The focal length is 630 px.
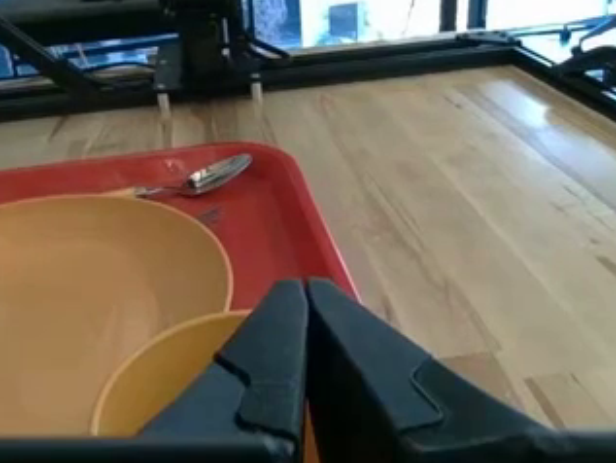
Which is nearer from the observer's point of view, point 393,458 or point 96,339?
point 393,458

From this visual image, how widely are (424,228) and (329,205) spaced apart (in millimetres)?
76

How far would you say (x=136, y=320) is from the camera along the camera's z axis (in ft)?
1.14

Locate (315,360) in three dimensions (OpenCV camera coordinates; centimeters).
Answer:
(0.1, 1.8, 8.9)

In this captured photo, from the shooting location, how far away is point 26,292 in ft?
1.21

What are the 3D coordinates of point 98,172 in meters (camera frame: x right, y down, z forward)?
(-0.180, -0.051, 0.526)

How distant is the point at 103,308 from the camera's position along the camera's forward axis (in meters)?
0.35

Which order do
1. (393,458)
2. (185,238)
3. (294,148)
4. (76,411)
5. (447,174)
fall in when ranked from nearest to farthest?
(393,458) < (76,411) < (185,238) < (447,174) < (294,148)

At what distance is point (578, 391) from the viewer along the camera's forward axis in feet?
1.02

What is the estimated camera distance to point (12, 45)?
0.69 metres

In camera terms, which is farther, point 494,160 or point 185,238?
point 494,160

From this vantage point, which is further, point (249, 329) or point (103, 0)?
point (103, 0)

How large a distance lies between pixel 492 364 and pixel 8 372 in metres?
0.24

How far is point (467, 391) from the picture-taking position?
0.229 ft

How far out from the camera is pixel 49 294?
1.201 ft

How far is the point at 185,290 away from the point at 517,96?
462mm

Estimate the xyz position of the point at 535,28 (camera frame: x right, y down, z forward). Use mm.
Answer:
(1317, -1190, 3763)

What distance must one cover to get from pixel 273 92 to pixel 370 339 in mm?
687

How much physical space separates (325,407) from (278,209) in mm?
388

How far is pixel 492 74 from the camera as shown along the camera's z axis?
0.75 meters

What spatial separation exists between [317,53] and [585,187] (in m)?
0.42

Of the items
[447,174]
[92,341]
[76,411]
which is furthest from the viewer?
[447,174]

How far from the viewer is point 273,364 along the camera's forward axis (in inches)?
2.90
